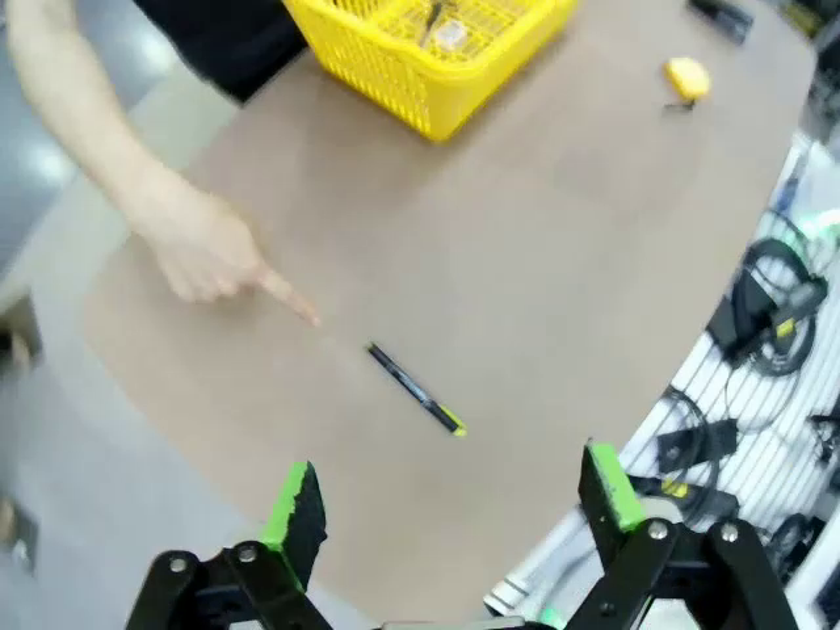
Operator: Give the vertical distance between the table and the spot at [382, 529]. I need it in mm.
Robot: 0 mm
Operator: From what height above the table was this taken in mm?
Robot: 486 mm
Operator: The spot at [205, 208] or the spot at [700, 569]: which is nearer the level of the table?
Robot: the spot at [205, 208]
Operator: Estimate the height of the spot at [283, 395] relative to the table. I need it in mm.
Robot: 0 mm
